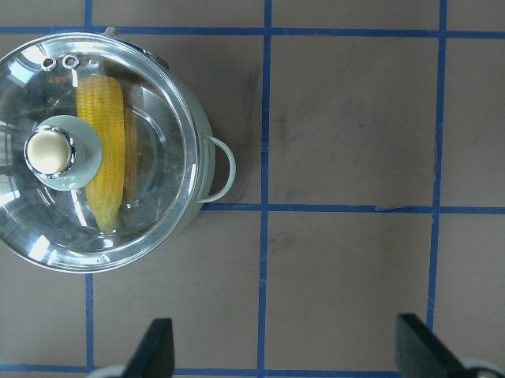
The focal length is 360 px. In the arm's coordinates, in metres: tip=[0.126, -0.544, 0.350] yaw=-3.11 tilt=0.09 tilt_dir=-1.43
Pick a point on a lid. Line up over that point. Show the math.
Lid: pixel (99, 146)
Going straight down, the gripper lands at: (266, 228)
Gap right in the picture: about -0.158 m
Gap up in the picture: about 0.100 m
Picture right, in the arm's axes = (cos(yaw), sin(yaw)) = (cos(-3.11), sin(-3.11)) = (-1.000, -0.032)
Picture up, in the arm's axes = (-sin(yaw), cos(yaw)) = (0.032, -1.000)
Move = gap right * picture right + gap up * picture up = -0.158 * (-1.000, -0.032) + 0.100 * (0.032, -1.000) = (0.161, -0.095) m
New position = tip + move = (0.126, -0.544) + (0.161, -0.095) = (0.287, -0.639) m
Distance to move = sqrt(0.161^2 + (-0.095)^2) = 0.187 m
Lined up before the move (within 0.02 m)? 0.187 >= 0.02, so no
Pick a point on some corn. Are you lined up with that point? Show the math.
Corn: pixel (99, 94)
Going straight down, the gripper lands at: (266, 228)
Gap right in the picture: about -0.186 m
Gap up in the picture: about 0.165 m
Picture right, in the arm's axes = (cos(yaw), sin(yaw)) = (cos(-3.11), sin(-3.11)) = (-1.000, -0.032)
Picture up, in the arm's axes = (-sin(yaw), cos(yaw)) = (0.032, -1.000)
Move = gap right * picture right + gap up * picture up = -0.186 * (-1.000, -0.032) + 0.165 * (0.032, -1.000) = (0.191, -0.159) m
New position = tip + move = (0.126, -0.544) + (0.191, -0.159) = (0.317, -0.703) m
Distance to move = sqrt(0.191^2 + (-0.159)^2) = 0.249 m
Lined up (within 0.02 m)? 0.249 >= 0.02, so no
